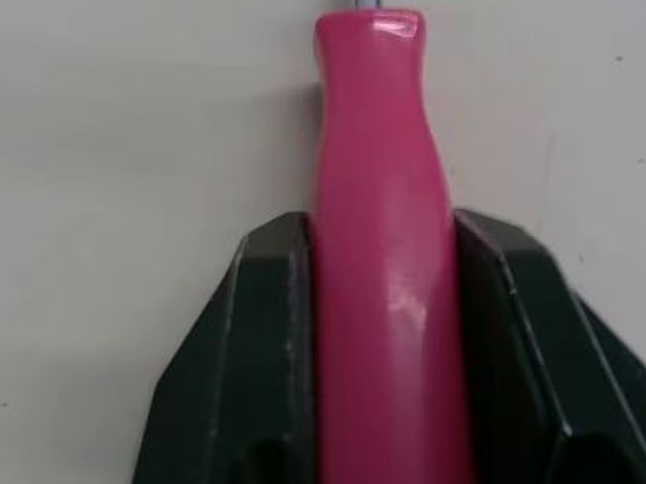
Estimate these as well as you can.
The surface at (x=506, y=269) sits 7.0 cm from the camera.
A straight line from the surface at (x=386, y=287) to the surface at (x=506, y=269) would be 1.6 cm long.
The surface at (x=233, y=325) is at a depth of 6.6 cm.
